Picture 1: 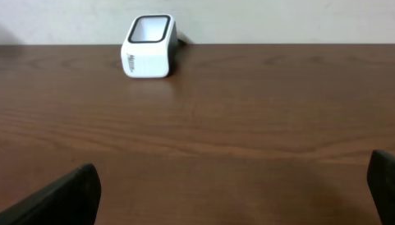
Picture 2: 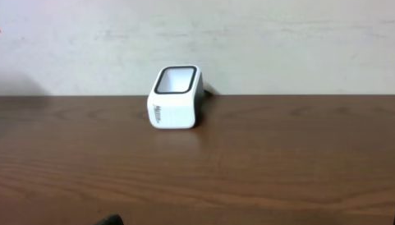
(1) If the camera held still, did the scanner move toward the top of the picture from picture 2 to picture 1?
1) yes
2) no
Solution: 1
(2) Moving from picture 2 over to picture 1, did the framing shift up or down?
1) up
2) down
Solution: 2
